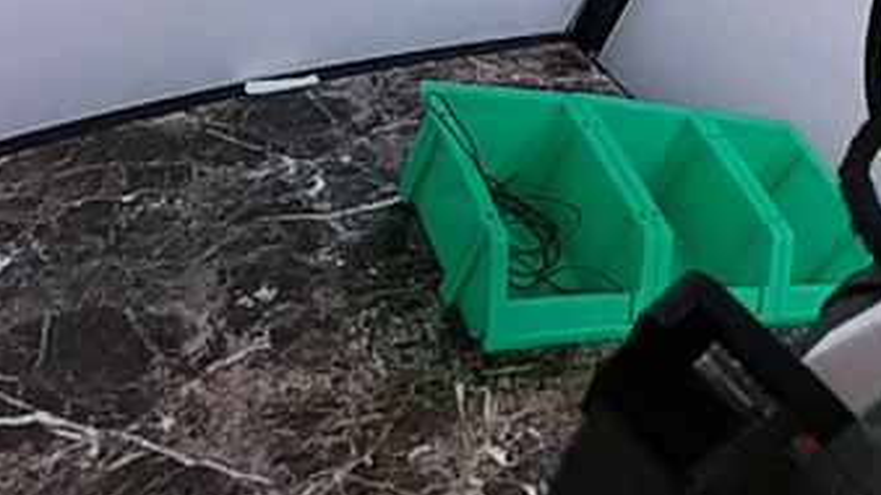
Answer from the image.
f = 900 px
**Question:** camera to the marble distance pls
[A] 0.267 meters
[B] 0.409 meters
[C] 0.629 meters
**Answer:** B

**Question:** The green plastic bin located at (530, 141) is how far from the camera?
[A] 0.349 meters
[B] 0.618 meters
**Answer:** B

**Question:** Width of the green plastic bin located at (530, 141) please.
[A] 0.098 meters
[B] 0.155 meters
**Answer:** B

